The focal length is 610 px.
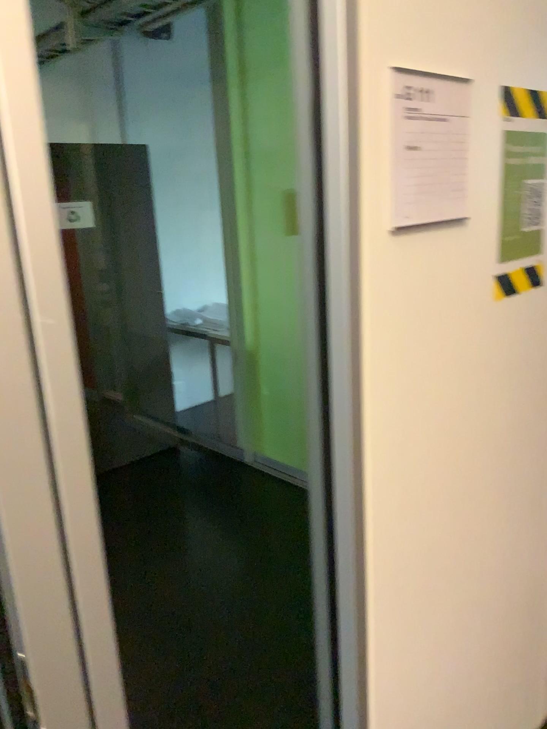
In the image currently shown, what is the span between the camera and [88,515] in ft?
1.94

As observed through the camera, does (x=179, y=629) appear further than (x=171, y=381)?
No

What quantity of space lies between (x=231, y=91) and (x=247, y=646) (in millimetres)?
2633

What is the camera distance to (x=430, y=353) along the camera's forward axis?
1004 mm

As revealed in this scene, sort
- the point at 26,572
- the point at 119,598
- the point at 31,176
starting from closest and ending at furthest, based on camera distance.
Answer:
the point at 31,176
the point at 26,572
the point at 119,598

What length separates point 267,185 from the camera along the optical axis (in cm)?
317

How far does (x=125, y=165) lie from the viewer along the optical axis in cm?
348

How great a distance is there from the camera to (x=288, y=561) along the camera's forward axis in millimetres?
2705

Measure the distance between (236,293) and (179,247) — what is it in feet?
4.03

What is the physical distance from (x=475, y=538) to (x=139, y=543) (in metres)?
1.99

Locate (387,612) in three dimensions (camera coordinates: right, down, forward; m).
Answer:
(0.20, 0.44, 1.04)

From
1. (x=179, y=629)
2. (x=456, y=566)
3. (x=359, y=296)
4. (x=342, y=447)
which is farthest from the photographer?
(x=179, y=629)

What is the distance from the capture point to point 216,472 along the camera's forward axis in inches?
143

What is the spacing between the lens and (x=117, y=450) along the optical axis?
3.72 m

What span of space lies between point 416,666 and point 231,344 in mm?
2551

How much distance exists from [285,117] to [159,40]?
1.77m

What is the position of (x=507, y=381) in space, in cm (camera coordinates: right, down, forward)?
(47, 5, 123)

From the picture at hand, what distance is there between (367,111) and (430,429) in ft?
1.74

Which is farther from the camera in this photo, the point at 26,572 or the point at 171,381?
the point at 171,381

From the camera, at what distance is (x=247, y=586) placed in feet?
8.27

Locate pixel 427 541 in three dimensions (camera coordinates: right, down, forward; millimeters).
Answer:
(280, 333, 1097)

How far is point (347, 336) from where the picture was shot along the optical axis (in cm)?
85

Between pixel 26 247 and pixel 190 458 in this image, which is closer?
pixel 26 247
